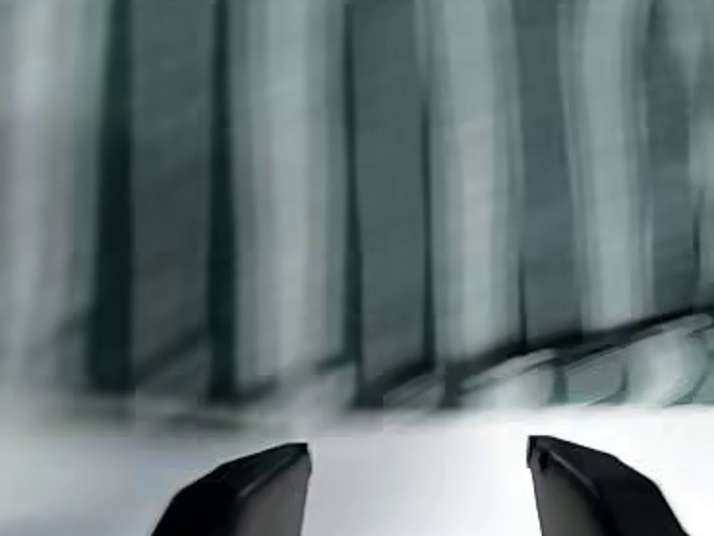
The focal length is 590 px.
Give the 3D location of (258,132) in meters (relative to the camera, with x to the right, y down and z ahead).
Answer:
(-0.021, -0.029, 0.145)

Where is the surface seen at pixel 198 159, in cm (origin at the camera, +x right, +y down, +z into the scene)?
(-3.4, -2.2, 14.1)

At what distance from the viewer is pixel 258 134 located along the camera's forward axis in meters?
0.14

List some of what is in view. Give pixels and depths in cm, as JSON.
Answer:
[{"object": "shirt", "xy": [308, 134], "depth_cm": 14.9}]

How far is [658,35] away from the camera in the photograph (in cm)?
18.3

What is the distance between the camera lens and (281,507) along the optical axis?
84mm

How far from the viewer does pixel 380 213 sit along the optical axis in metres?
0.15

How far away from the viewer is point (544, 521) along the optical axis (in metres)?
0.08

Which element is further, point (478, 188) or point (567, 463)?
point (478, 188)

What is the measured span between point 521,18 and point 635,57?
1.50 inches

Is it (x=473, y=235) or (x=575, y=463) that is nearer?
(x=575, y=463)

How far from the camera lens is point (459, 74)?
0.16 metres

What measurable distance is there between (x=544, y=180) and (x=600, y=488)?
0.379 feet

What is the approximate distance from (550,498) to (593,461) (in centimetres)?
1.1

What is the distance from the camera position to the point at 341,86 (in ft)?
0.51

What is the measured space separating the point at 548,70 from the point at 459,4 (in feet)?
0.10

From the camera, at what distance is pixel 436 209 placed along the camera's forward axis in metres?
0.16
